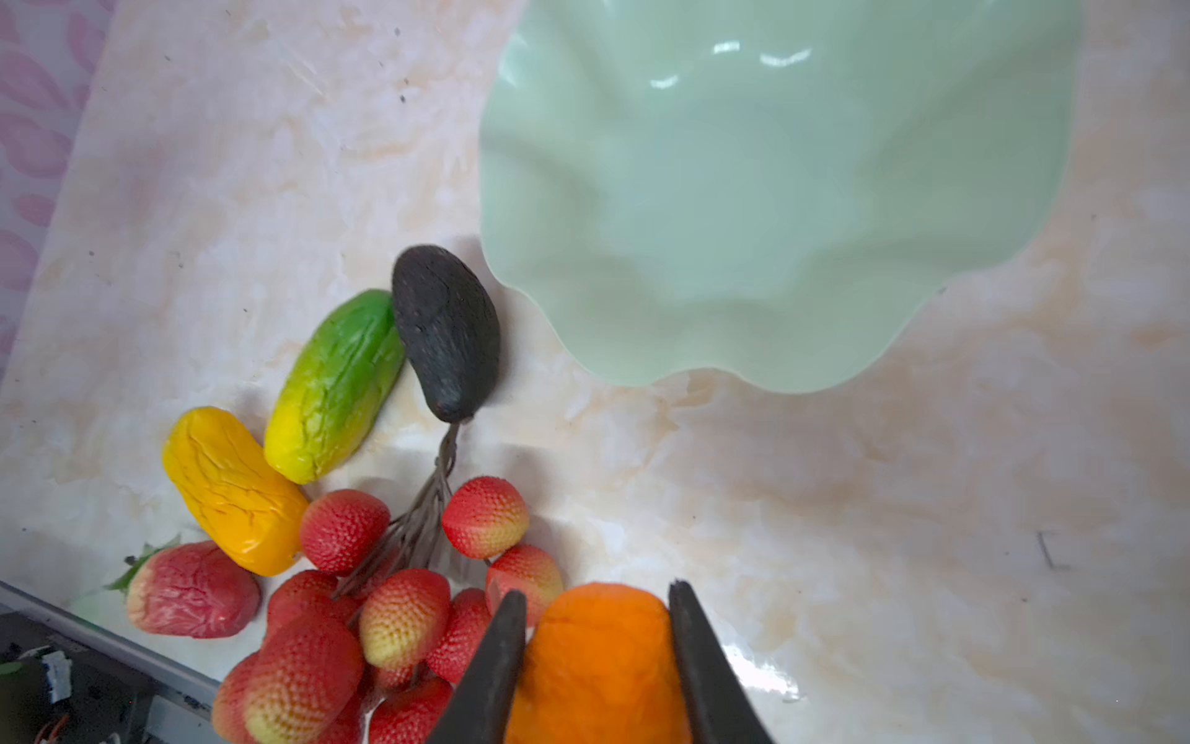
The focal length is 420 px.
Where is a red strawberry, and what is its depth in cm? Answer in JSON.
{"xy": [485, 518], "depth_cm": 19.0}
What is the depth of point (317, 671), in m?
0.153
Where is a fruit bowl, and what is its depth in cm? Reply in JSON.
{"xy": [750, 168], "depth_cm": 21.5}
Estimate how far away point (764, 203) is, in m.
0.210
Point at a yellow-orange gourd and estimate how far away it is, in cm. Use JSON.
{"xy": [245, 504], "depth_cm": 24.2}
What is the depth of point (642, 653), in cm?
7.4
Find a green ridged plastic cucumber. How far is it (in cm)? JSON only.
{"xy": [344, 373], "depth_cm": 23.6}
